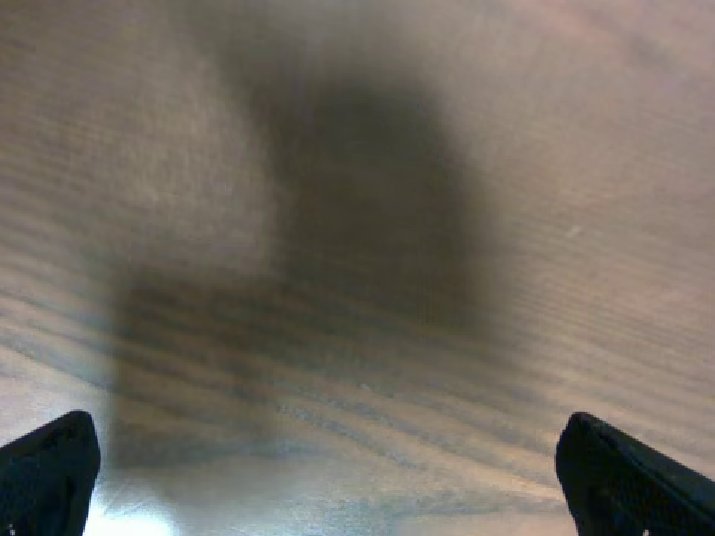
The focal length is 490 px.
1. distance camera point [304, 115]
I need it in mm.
175mm.
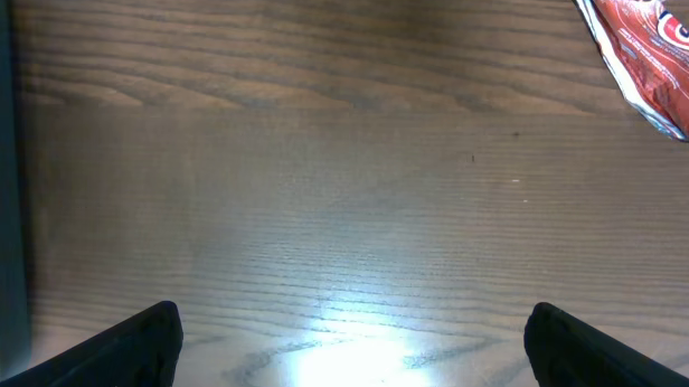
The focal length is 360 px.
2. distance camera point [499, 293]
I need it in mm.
285mm.
